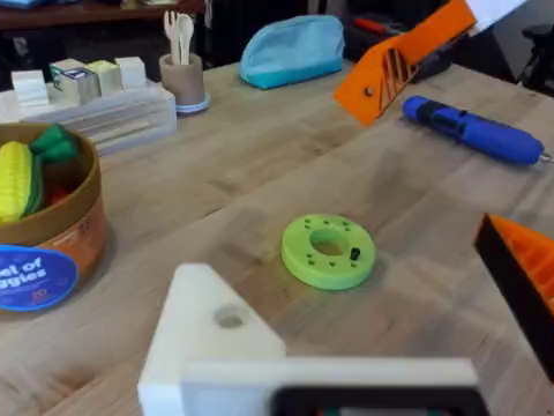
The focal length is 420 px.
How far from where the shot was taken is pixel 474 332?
35.1cm

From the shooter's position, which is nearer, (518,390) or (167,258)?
(518,390)

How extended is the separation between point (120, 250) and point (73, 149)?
0.101 m

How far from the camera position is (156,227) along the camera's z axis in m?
0.417

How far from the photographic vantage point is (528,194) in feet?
1.746

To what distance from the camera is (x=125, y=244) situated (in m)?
0.394

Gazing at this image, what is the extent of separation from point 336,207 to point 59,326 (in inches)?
11.46

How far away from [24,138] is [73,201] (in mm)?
111

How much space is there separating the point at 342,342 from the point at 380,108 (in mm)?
185

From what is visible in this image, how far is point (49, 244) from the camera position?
0.289 metres

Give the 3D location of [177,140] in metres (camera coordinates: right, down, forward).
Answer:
(-0.130, -0.088, 0.552)

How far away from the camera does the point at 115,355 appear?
1.002 ft

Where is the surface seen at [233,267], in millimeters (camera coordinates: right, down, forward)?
(-39, 54, 384)

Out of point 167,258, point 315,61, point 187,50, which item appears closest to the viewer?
point 167,258

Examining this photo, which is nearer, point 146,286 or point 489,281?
point 146,286

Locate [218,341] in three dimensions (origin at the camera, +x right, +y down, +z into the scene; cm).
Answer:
(-1.4, 3.3, 10.4)

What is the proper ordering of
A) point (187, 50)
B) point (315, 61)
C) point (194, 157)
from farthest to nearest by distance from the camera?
point (315, 61) > point (187, 50) > point (194, 157)

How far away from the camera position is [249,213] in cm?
44.9

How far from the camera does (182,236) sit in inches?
16.15

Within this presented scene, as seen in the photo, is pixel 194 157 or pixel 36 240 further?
pixel 194 157

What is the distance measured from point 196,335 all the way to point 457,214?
44.1cm

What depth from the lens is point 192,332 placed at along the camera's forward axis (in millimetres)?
109

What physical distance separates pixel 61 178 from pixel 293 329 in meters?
0.230
